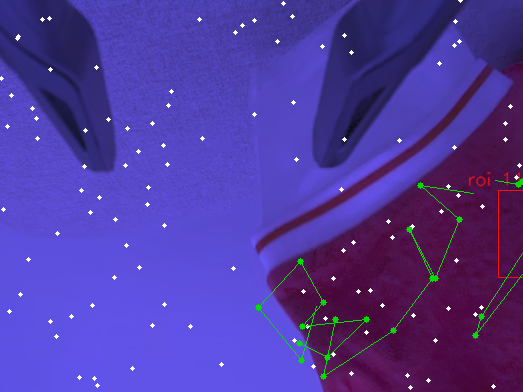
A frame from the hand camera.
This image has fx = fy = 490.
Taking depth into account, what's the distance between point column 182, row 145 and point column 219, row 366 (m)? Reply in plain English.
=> The actual distance between point column 182, row 145 and point column 219, row 366 is close to 0.463m.
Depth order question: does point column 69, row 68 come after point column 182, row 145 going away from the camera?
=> No
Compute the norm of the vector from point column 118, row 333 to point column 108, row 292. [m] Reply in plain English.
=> Between point column 118, row 333 and point column 108, row 292, the distance is 0.073m.
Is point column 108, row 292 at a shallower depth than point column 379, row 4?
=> No
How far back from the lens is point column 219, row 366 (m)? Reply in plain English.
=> The distance between the lens and point column 219, row 366 is 0.733m.
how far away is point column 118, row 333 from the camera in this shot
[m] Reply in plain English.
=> Point column 118, row 333 lies at roughly 0.781m from the camera.
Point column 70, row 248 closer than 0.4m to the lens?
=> No
